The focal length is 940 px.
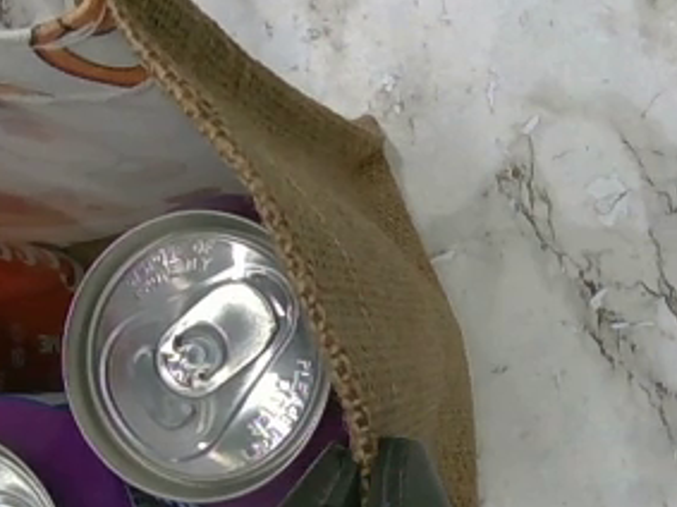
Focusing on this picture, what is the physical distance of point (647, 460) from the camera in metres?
0.258

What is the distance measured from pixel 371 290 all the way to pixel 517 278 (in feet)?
0.367

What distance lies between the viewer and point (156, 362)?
0.176m

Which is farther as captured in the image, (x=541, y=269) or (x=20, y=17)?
(x=20, y=17)

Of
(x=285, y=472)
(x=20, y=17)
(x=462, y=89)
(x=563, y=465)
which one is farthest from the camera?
(x=20, y=17)

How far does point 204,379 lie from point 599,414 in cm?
13.6

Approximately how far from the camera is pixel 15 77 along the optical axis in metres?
0.163

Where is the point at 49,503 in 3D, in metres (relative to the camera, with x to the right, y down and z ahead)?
(-0.055, 0.047, 0.178)

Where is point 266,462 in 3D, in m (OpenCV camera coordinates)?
(-0.013, 0.038, 0.167)

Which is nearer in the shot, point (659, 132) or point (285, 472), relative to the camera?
point (285, 472)

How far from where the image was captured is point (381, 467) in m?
0.126

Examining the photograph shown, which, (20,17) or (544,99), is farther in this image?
(20,17)

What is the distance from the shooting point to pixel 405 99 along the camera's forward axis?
0.947 ft

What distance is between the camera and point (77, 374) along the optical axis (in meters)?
0.181

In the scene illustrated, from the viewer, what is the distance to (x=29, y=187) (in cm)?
22.5

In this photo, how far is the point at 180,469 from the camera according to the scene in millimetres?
172

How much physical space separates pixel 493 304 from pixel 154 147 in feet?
0.388

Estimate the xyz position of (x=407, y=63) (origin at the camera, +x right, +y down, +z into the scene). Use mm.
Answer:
(21, -57, 290)

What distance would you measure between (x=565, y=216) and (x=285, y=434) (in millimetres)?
137

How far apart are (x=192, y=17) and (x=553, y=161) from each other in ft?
0.489

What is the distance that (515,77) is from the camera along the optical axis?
0.280 meters

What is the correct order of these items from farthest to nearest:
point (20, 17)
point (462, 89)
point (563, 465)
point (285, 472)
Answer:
point (20, 17)
point (462, 89)
point (563, 465)
point (285, 472)

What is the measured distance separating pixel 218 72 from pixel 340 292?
0.041m
